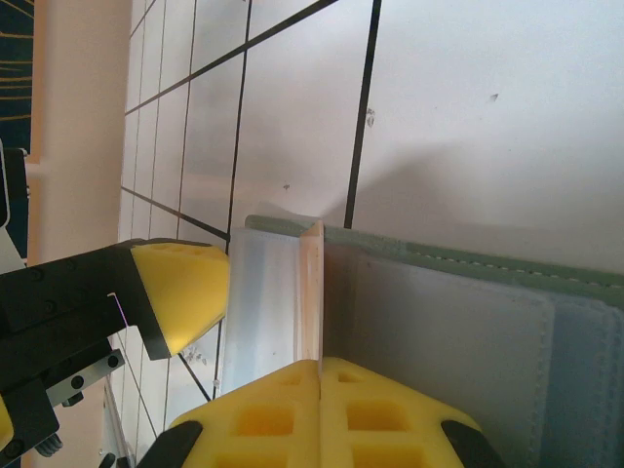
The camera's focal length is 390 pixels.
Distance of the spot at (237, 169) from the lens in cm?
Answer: 20.1
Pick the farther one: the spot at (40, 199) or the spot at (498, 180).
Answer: spot at (40, 199)
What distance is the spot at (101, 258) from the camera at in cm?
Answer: 19.2
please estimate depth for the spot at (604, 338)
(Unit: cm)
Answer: 6.5
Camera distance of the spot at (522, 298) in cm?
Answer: 7.4
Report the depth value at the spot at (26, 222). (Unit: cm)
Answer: 53.1
